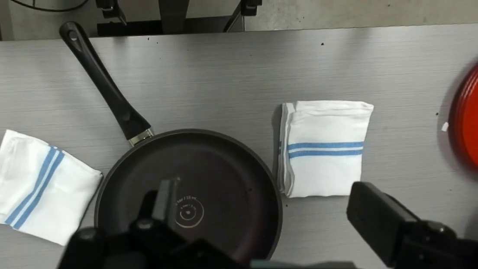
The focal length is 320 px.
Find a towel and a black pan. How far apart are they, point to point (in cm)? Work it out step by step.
Towel: at (42, 186), depth ≈ 52.5 cm
Black pan: at (228, 204), depth ≈ 57.2 cm
Difference in the image plane ≈ 31.4 cm
Depth difference = 57.2 - 52.5 = 4.7 cm
Distance = √(difference in the image plane² + depth difference²) = √(31.4² + 4.7²) = 31.7 cm
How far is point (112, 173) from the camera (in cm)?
49.5
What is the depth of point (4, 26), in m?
1.27
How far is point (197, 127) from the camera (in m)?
0.55
